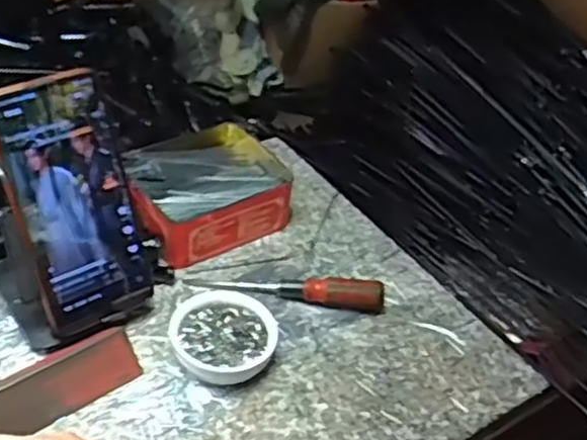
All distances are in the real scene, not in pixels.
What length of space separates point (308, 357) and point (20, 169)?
23.8 cm

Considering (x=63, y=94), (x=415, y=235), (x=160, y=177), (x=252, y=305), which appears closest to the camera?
(x=63, y=94)

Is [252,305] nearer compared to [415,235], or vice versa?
[252,305]

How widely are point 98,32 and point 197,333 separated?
393mm

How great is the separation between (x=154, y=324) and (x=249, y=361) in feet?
0.281

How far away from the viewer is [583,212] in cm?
63.8

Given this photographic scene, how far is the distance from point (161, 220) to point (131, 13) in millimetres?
346

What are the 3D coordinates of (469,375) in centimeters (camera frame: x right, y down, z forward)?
(13.0, 11.7, 54.6)

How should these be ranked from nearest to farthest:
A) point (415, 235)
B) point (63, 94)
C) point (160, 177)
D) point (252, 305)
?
point (63, 94) → point (252, 305) → point (160, 177) → point (415, 235)

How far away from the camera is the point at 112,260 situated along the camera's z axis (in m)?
0.510

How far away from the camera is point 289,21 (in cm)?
80.0

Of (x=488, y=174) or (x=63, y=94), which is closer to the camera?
(x=63, y=94)

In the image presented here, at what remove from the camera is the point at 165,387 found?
1.644ft

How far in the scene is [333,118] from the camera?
0.804m

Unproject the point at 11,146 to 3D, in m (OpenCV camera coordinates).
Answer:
(-0.174, -0.044, 0.453)

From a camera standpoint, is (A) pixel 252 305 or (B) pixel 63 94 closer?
(B) pixel 63 94

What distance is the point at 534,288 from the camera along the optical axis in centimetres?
62.2

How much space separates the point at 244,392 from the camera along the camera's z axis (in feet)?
1.658

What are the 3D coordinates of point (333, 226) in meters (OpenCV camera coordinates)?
(0.035, 0.007, 0.660)

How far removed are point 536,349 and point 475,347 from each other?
0.153 ft

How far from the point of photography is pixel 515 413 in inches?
20.81

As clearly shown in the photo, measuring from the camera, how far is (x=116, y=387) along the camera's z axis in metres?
0.495

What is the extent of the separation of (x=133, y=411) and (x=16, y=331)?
11.1 centimetres
